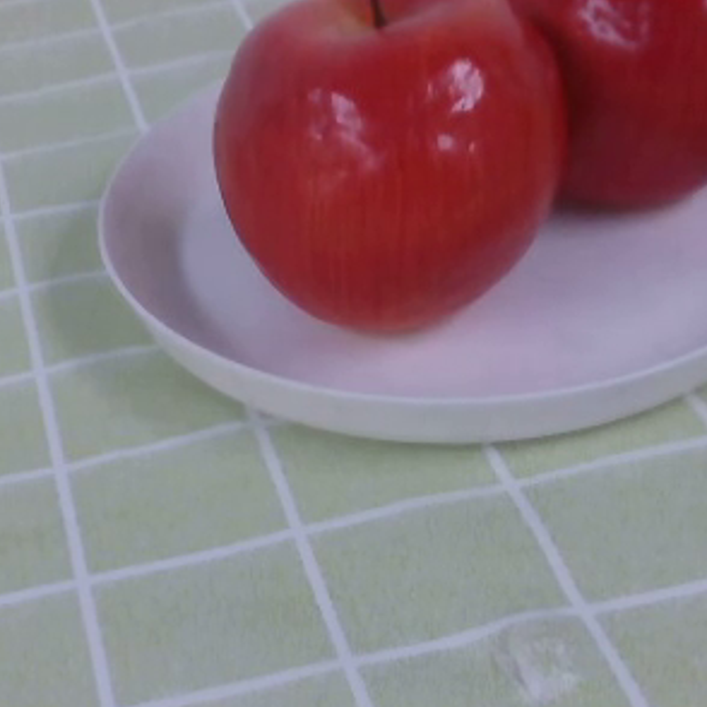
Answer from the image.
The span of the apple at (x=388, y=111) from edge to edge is 7.8 cm.
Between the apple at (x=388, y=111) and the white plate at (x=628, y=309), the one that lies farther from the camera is the white plate.
